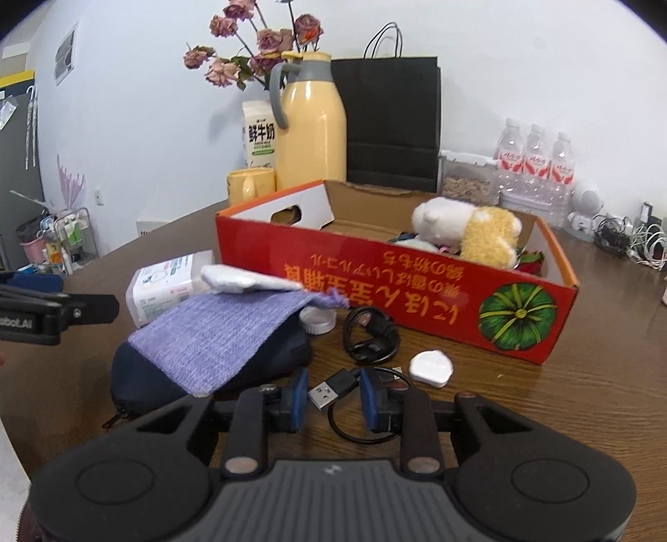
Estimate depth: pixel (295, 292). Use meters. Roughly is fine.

Around 0.21 meters.

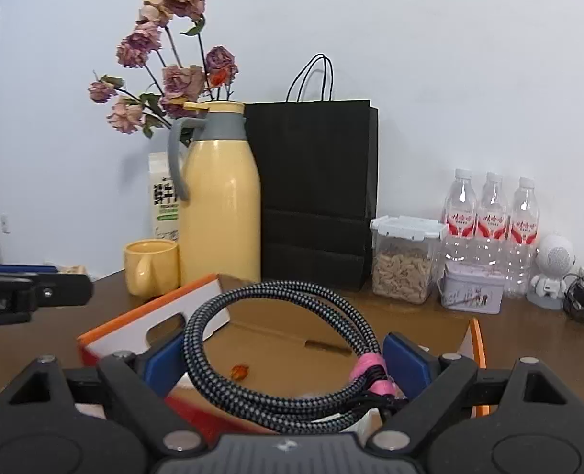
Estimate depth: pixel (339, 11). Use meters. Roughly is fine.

Around 0.63 meters.

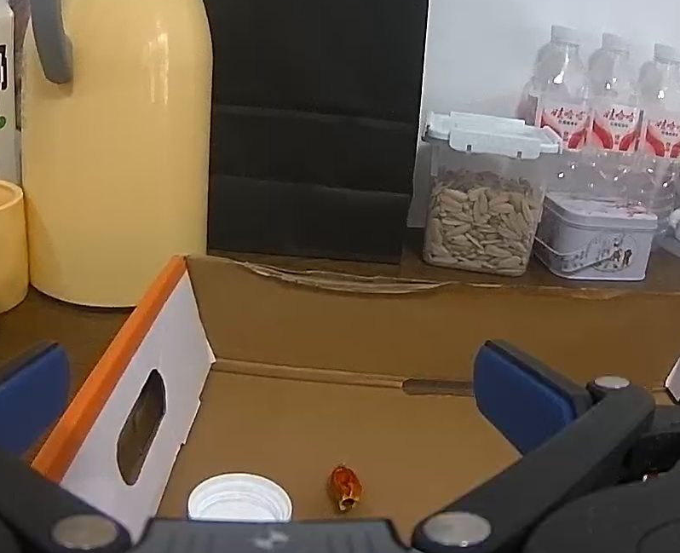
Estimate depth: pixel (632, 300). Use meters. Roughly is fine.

Around 0.36 meters.

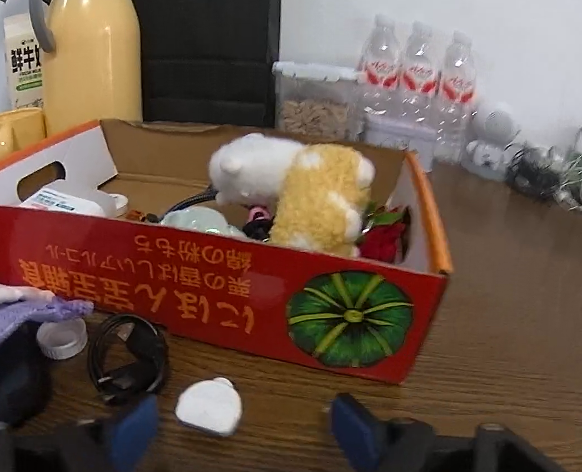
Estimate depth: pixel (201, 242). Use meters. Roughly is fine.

Around 0.19 meters.

